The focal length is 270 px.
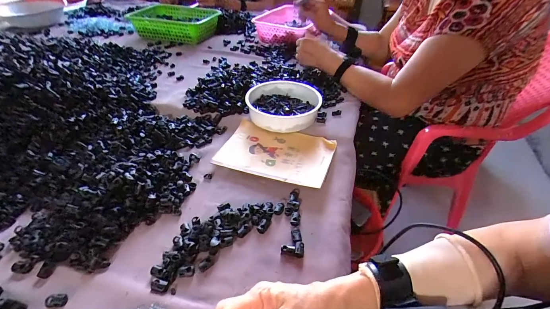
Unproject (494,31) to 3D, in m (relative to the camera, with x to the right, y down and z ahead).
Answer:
(0.425, -0.238, 0.529)

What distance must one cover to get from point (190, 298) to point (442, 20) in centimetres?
69.1

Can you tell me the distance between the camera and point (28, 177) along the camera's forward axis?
457 mm

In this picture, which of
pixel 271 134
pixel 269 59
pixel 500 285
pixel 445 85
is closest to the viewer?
pixel 500 285

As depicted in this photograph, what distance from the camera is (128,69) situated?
75.4 cm

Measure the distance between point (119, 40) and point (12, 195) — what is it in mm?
802

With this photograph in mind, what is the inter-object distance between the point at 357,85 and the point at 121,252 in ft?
1.99

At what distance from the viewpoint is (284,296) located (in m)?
0.27

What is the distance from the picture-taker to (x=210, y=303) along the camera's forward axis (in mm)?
327

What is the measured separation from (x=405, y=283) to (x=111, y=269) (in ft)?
1.17

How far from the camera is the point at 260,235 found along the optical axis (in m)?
0.40

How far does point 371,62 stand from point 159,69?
79.0cm

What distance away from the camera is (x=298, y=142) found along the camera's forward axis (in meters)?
0.55

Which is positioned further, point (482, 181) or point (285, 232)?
point (482, 181)

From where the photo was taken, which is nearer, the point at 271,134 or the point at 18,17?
the point at 271,134

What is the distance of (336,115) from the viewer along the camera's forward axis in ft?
2.07

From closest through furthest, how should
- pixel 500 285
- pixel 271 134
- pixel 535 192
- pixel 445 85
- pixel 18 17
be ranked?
pixel 500 285 → pixel 271 134 → pixel 445 85 → pixel 18 17 → pixel 535 192

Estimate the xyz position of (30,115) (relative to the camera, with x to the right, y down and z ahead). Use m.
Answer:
(-0.450, -0.072, 0.504)

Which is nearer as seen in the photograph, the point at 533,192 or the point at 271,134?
the point at 271,134

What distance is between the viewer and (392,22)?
0.94m

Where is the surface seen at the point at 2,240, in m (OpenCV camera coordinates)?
(-0.381, 0.121, 0.382)

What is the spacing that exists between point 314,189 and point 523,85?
0.61 meters

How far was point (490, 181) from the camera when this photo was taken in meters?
1.30
